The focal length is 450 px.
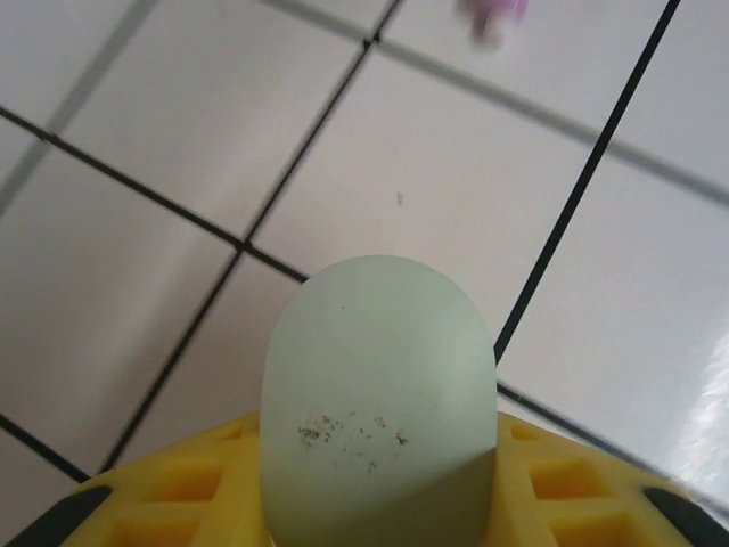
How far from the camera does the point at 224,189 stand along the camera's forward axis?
17.7 centimetres

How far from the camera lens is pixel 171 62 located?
7.51 inches

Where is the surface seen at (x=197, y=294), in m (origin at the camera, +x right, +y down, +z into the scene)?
(-0.062, 0.007, 0.169)

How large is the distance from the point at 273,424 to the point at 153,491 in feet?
0.065

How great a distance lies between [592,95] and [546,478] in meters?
0.158

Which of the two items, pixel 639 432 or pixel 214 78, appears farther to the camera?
pixel 214 78

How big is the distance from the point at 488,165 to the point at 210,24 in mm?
134

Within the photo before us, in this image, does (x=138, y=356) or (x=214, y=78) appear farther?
(x=214, y=78)

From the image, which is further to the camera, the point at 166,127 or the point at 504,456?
the point at 166,127

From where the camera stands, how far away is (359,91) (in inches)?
7.14

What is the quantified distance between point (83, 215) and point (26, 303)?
40 millimetres

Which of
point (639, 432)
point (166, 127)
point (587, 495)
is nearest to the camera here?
point (587, 495)

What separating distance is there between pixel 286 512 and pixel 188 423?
0.330ft

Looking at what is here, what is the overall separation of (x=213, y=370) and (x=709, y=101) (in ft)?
0.693

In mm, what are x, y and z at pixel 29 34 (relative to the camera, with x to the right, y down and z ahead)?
(-148, -107, 199)

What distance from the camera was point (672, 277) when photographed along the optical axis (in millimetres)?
158

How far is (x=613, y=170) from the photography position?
0.167 meters

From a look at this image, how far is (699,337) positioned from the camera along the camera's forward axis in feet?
0.502

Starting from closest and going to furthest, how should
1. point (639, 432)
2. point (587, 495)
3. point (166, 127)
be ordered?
point (587, 495) < point (639, 432) < point (166, 127)

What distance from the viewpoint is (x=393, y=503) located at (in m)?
0.071

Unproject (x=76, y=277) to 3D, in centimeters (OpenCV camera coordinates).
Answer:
(-11.1, 0.1, 17.4)

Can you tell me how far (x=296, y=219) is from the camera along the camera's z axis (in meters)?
0.172

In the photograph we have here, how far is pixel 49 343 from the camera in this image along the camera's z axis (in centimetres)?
16.9
